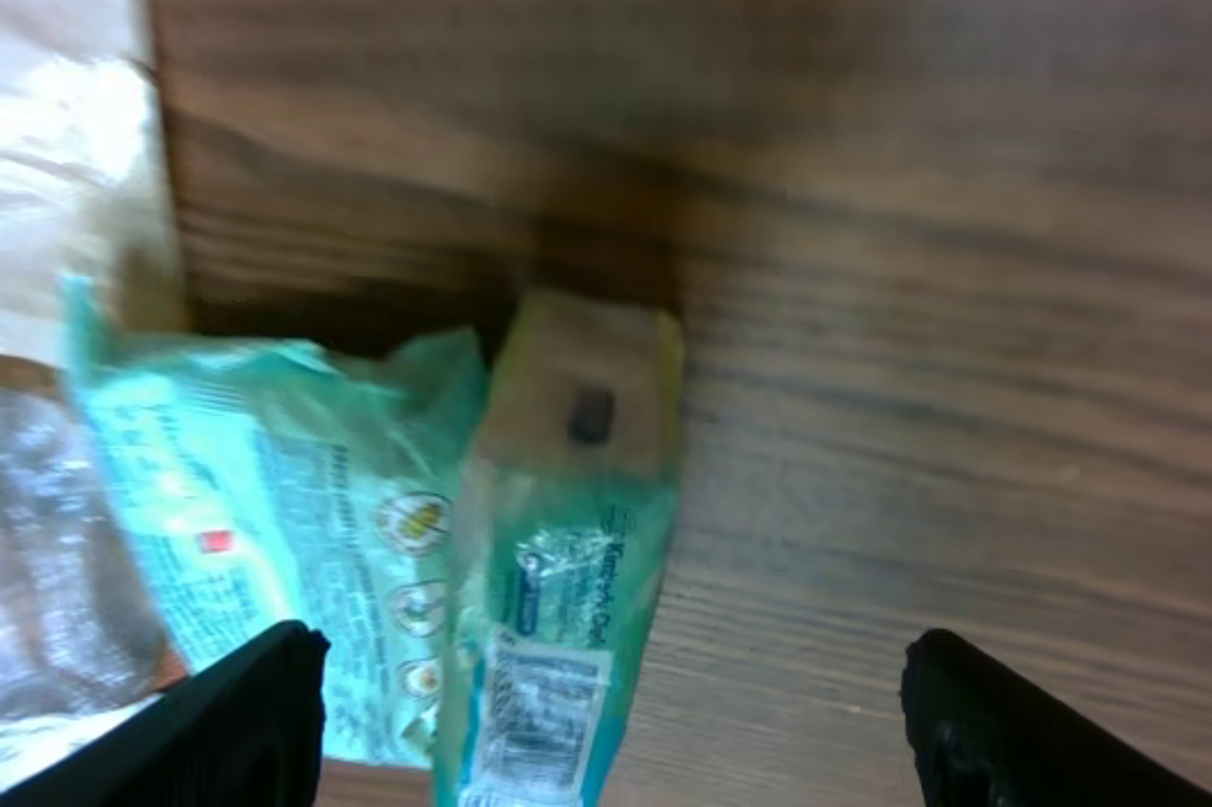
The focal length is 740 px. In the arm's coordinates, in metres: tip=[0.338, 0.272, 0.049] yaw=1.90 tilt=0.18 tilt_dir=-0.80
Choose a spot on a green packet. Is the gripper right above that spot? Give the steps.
Green packet: pixel (572, 476)
Going straight down, the gripper lands at: (632, 658)
Offset right in the image ≈ -0.007 m
Offset up in the image ≈ 0.028 m
Image right, in the arm's axes = (cos(yaw), sin(yaw)) = (cos(1.90), sin(1.90)) = (-0.323, 0.946)
Image up, in the arm's axes = (-sin(yaw), cos(yaw)) = (-0.946, -0.323)
Move = offset right * image right + offset up * image up = -0.007 * (-0.323, 0.946) + 0.028 * (-0.946, -0.323) = (-0.024, -0.016) m
New position = tip + move = (0.338, 0.272) + (-0.024, -0.016) = (0.314, 0.256) m
Distance to move = sqrt((-0.024)^2 + (-0.016)^2) = 0.029 m
Lined up (within 0.02 m)? 0.029 >= 0.02, so no
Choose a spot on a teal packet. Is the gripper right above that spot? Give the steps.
Teal packet: pixel (282, 444)
Going straight down, the gripper lands at: (632, 658)
Offset right in the image ≈ -0.059 m
Offset up in the image ≈ 0.014 m
Image right, in the arm's axes = (cos(yaw), sin(yaw)) = (cos(1.90), sin(1.90)) = (-0.323, 0.946)
Image up, in the arm's axes = (-sin(yaw), cos(yaw)) = (-0.946, -0.323)
Move = offset right * image right + offset up * image up = -0.059 * (-0.323, 0.946) + 0.014 * (-0.946, -0.323) = (0.006, -0.060) m
New position = tip + move = (0.338, 0.272) + (0.006, -0.060) = (0.344, 0.212) m
Distance to move = sqrt(0.006^2 + (-0.060)^2) = 0.060 m
Lined up (within 0.02 m)? 0.060 >= 0.02, so no
